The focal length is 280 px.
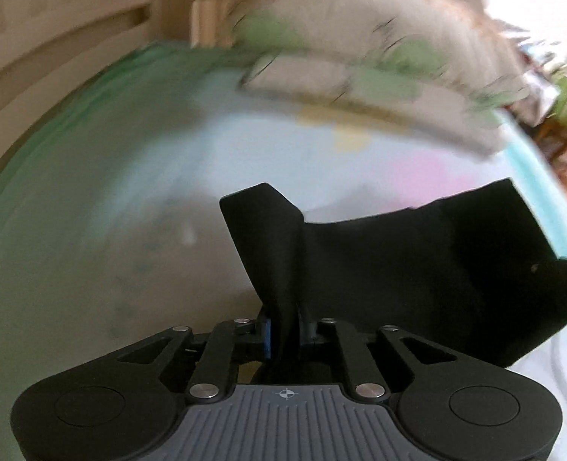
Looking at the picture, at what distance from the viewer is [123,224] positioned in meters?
0.28

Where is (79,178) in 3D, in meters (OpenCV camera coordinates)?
(-0.303, -0.081, 0.324)

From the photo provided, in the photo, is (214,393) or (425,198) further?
(425,198)

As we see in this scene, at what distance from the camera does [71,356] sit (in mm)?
185

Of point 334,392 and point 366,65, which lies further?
point 366,65

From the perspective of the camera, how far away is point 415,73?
40.1 cm

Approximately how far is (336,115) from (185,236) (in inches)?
13.48

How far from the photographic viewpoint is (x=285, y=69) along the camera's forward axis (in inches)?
17.01

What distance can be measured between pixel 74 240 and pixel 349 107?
493 mm

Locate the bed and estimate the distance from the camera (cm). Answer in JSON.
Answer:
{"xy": [100, 225], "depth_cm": 28.1}

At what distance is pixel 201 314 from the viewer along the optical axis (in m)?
0.23

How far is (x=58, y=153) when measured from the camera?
354 millimetres

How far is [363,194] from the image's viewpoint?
0.35 m

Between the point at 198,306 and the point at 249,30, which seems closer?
the point at 198,306

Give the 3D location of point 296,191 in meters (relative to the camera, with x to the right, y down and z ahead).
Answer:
(0.016, -0.047, 0.335)

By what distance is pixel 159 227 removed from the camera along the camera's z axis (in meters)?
0.29

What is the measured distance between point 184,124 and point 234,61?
1.055ft

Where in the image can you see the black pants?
[421,271]

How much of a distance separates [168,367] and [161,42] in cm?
88.2
